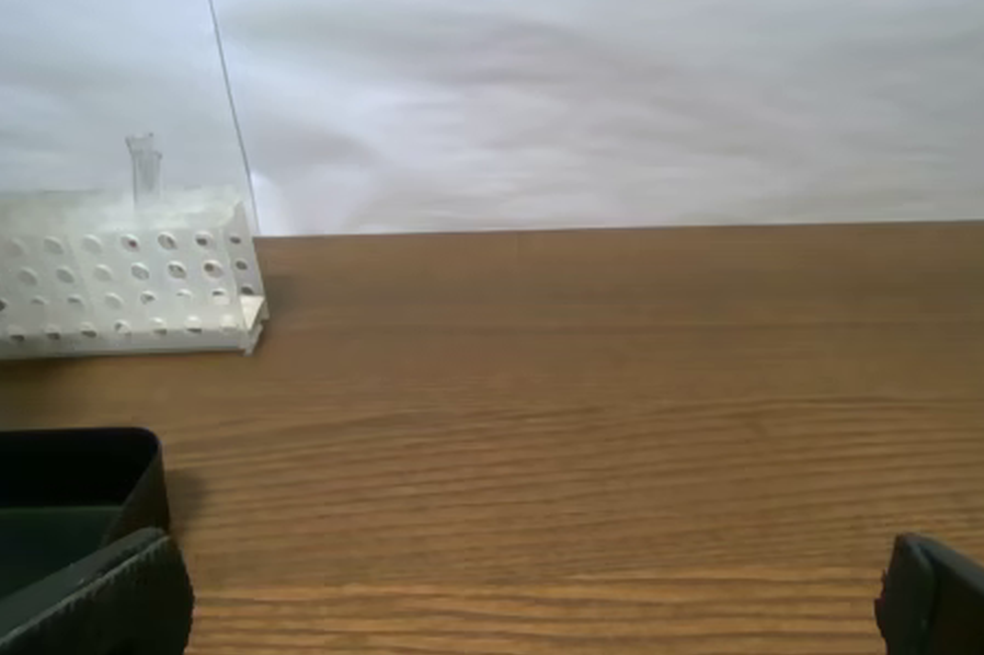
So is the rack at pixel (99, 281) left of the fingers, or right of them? left
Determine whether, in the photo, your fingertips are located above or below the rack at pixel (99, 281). below
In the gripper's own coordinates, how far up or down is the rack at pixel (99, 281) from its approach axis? 3.8 in down
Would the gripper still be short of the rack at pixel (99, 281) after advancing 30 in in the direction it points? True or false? false
